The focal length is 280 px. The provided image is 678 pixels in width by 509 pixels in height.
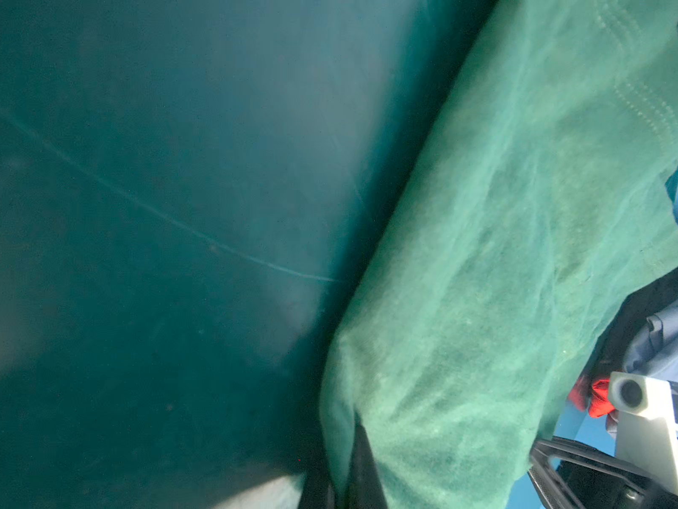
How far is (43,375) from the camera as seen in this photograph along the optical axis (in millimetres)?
46

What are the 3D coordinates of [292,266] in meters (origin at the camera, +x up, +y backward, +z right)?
(-0.003, -0.068, -0.011)

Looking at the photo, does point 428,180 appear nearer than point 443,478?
Yes

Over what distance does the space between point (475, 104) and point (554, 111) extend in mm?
41

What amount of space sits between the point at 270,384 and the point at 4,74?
0.07 meters

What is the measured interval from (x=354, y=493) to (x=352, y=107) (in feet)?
0.27

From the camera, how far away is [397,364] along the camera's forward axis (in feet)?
0.29

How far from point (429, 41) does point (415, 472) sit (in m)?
0.13

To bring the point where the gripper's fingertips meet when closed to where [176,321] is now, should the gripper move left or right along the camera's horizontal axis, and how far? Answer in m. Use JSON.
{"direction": "left", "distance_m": 0.031}

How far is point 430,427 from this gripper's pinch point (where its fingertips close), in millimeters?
37

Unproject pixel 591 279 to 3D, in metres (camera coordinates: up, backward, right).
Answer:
(-0.014, -0.166, 0.146)

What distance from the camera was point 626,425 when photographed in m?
0.23

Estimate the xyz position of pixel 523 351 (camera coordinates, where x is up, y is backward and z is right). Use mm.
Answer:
(-39, -122, 79)

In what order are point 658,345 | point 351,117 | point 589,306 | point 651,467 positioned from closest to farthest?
1. point 351,117
2. point 589,306
3. point 651,467
4. point 658,345

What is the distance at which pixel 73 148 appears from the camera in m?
0.04

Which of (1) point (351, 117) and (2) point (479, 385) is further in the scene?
(2) point (479, 385)

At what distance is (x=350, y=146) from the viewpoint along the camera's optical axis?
67 millimetres

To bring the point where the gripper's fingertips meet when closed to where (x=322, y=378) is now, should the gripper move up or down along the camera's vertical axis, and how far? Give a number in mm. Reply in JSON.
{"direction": "up", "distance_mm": 18}

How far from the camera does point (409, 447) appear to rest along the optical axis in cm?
10.0

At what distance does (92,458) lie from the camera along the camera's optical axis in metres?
0.05

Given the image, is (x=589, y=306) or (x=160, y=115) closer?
(x=160, y=115)

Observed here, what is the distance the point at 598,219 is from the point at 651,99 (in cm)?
4.4

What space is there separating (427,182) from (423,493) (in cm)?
11.3

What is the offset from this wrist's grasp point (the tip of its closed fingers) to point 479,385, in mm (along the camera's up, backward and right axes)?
(7, -17, 57)

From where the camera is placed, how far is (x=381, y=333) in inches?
3.24

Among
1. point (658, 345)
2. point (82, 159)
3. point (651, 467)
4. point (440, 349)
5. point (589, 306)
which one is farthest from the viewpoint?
point (658, 345)

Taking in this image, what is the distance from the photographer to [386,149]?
0.235ft
